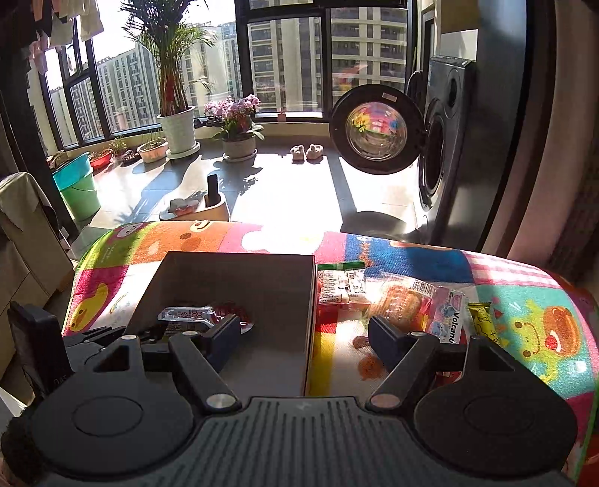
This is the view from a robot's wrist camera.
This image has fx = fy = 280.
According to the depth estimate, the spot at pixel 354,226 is 5 ft from the camera.
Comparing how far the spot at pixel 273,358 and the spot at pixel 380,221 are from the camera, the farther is the spot at pixel 380,221.
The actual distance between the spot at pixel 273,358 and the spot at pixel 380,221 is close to 4 ft.
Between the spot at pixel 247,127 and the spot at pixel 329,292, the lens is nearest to the spot at pixel 329,292.
